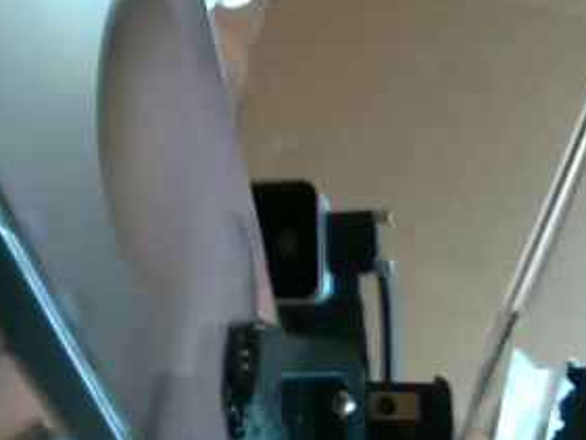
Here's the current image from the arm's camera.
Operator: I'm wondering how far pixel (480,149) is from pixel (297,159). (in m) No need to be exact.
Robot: 0.24 m.
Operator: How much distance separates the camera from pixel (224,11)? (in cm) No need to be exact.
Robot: 69 cm.
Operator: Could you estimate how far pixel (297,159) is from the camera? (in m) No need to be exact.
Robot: 0.94 m.
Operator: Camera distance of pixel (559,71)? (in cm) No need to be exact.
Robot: 88 cm.
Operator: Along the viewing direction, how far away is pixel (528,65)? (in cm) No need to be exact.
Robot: 88 cm.
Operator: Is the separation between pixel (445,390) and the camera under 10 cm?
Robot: Nope.
